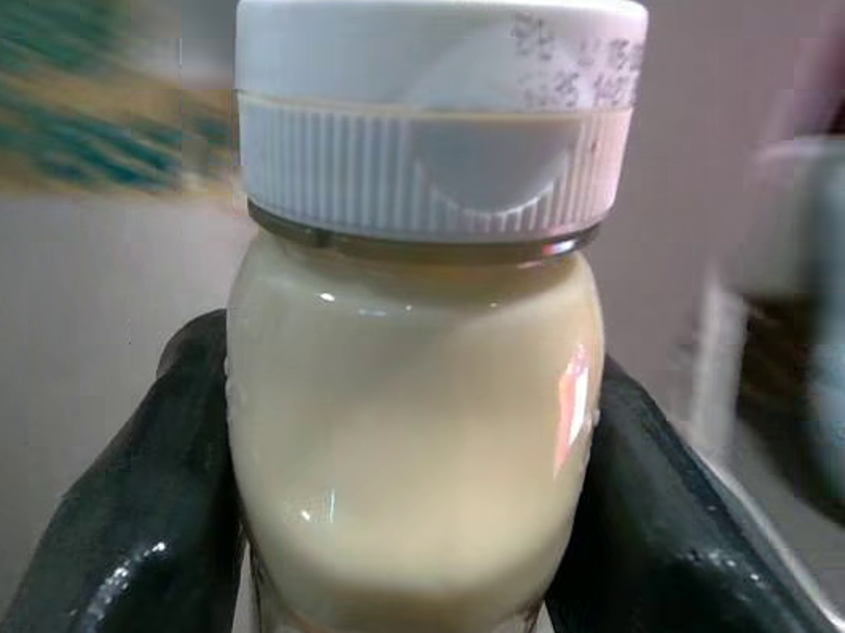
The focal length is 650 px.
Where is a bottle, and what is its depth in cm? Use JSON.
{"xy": [354, 402], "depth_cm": 5.8}
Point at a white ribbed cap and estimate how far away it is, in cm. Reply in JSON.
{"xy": [404, 64], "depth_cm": 5.4}
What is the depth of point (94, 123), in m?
0.214
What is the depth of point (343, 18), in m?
0.054
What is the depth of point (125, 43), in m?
0.202
